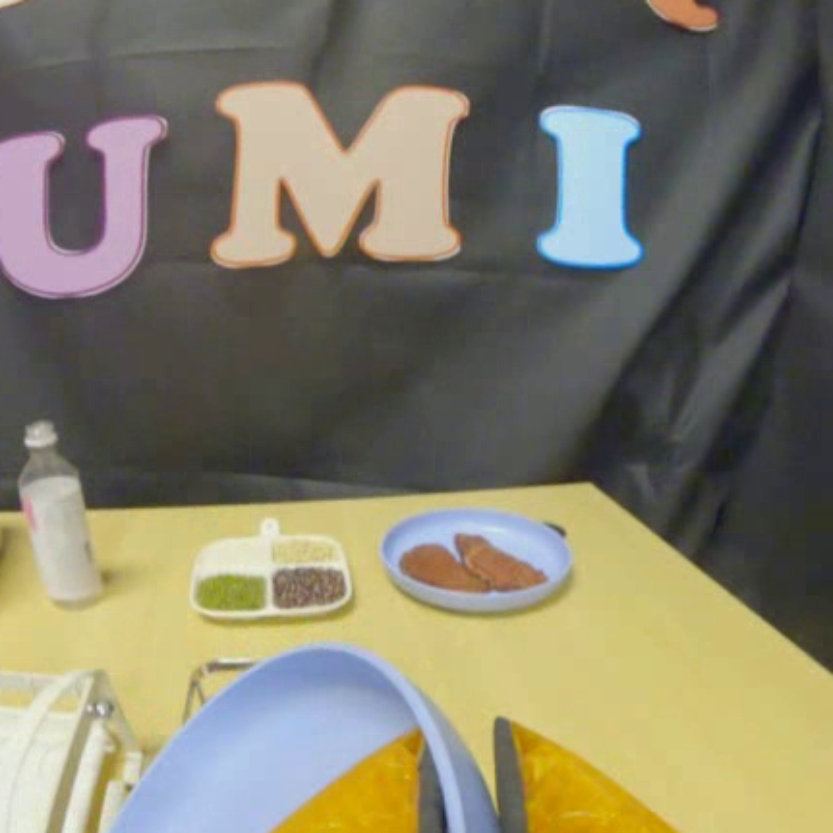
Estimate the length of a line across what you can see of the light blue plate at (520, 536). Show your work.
Physical span ~ 19.9 cm
Edges: (383, 561), (573, 561)
Span in the image = 573 - 383 = 190 px
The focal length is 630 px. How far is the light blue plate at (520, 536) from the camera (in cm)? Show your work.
Distance from the camera = focal length * physical span / span in the image = 630 * 19.9 / 190 = 66.0 cm
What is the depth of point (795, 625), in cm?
98.7
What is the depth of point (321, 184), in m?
0.770
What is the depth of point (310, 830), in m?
0.089
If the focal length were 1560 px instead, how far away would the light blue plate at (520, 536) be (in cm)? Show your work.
Distance from the camera = focal length * physical span / span in the image = 1560 * 19.9 / 190 = 163.4 cm
